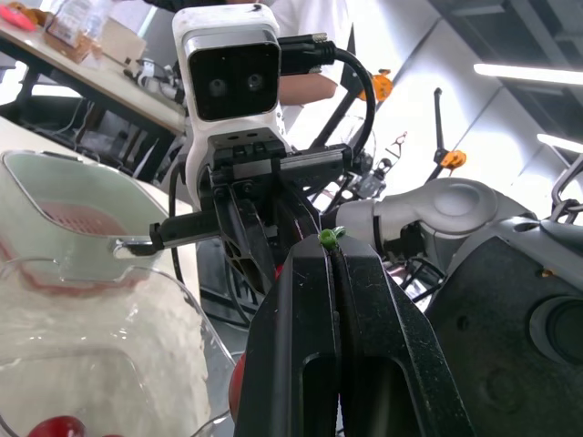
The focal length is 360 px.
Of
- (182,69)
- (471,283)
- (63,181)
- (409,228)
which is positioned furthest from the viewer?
(63,181)

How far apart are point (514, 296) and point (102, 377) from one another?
31.3 centimetres

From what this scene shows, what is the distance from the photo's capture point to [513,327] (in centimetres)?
23.3

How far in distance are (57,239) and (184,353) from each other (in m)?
0.159

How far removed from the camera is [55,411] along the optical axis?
0.241 meters

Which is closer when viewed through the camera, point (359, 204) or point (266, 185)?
point (266, 185)

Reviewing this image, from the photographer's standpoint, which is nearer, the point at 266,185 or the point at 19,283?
the point at 266,185

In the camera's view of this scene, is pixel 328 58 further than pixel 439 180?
No

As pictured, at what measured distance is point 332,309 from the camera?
0.064 metres

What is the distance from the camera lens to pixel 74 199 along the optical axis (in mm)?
430

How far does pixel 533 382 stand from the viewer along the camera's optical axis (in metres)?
0.215

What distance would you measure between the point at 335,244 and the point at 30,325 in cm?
30.7

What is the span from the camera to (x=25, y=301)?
297 mm

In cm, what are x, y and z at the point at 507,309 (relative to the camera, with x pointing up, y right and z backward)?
(-6.1, 14.3, -23.9)

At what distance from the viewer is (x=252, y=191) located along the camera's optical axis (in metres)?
0.168

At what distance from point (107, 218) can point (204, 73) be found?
0.365m

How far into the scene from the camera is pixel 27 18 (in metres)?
1.161

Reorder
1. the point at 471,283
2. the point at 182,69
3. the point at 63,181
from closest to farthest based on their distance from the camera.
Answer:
the point at 182,69
the point at 471,283
the point at 63,181

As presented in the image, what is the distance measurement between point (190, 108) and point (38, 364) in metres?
0.231

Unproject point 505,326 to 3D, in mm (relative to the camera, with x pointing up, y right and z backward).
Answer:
(-71, 141, -237)

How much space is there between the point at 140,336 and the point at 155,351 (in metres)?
0.021

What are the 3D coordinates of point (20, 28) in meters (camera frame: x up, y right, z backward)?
(0.597, -0.854, -1.109)

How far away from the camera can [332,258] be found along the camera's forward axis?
8.1cm
